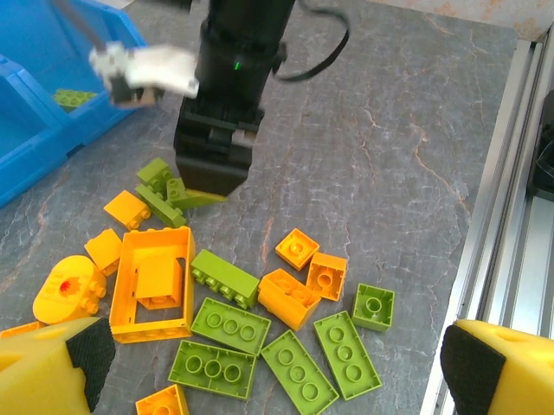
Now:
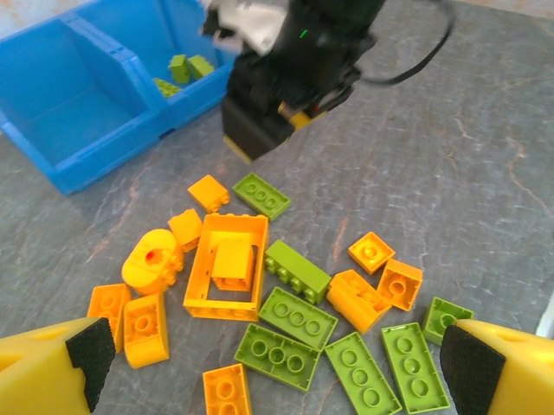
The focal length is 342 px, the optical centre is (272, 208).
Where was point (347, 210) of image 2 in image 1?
[271, 209]
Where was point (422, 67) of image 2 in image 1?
[331, 63]
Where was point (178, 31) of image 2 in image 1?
[77, 38]
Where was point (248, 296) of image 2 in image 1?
[179, 311]
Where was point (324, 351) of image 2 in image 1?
[260, 355]
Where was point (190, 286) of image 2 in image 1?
[114, 312]
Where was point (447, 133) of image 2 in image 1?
[358, 124]
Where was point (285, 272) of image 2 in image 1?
[213, 282]
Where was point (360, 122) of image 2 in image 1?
[277, 120]
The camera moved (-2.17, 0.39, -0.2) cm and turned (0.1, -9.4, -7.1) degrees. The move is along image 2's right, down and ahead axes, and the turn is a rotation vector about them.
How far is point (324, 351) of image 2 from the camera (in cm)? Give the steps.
Same point in image 1: (260, 355)
Lens distortion: small
Corrected for the turn = (260, 355) rotated by (-0.1, 9.4, 7.1) degrees = (298, 357)
Disparity in x = 298 - 324 = -26 px
Pixels from centre = 298 - 272 = 26 px
Depth = (focal length * move right - pixels from centre * move ahead) / disparity = (342 * (-2.17) - 26 * (-0.2)) / (-26) = (-742.14 - (-5.2)) / (-26) = -736.94 / (-26) = 28.3 cm
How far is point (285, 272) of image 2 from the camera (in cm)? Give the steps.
Same point in image 1: (213, 282)
Lens distortion: small
Corrected for the turn = (213, 282) rotated by (-0.1, 9.4, 7.1) degrees = (261, 277)
Disparity in x = 261 - 285 = -24 px
Pixels from centre = 261 - 272 = -11 px
Depth = (focal length * move right - pixels from centre * move ahead) / disparity = (342 * (-2.17) - (-11) * (-0.2)) / (-24) = (-742.14 - 2.2) / (-24) = -744.34 / (-24) = 31.0 cm
